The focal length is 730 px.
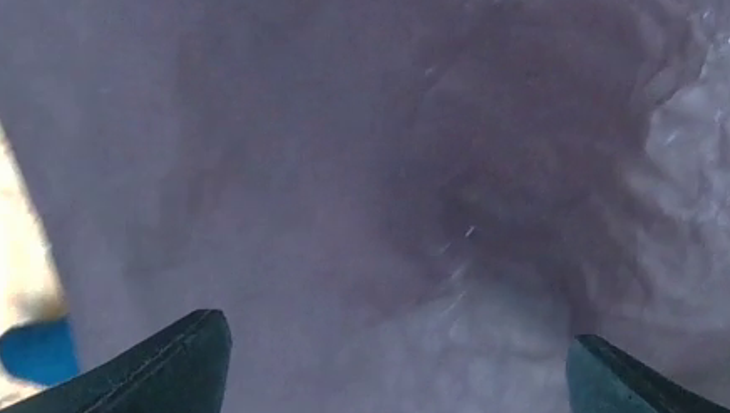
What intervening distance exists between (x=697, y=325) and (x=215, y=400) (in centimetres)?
12.0

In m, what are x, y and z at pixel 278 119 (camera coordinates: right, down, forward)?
(-0.021, -0.022, 0.183)

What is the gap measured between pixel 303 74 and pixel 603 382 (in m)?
0.099

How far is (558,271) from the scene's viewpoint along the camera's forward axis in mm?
180

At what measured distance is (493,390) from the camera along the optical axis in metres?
0.193

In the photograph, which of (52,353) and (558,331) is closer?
(558,331)

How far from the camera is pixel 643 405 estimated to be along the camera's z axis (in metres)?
0.100

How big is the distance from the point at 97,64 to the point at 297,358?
0.096m

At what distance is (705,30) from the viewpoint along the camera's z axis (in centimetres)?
14.4

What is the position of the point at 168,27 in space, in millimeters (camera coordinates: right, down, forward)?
(-47, -43, 178)

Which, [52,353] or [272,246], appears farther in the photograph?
[52,353]

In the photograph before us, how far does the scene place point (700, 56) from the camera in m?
0.147

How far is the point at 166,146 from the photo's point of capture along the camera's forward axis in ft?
0.649

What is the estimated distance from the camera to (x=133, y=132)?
0.199m

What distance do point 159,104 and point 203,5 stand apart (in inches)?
1.25

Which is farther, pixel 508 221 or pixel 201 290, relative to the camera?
pixel 201 290

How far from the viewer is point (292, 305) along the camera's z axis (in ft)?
0.670
